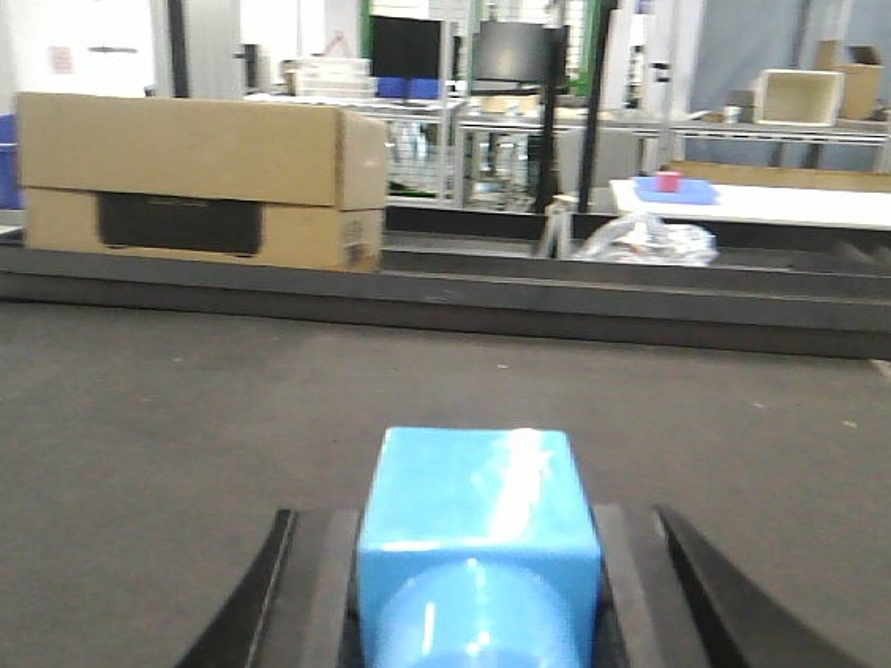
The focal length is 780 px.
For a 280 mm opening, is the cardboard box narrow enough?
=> Yep.
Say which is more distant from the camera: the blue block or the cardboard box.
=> The cardboard box.
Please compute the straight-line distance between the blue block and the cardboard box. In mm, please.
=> Approx. 1059 mm.
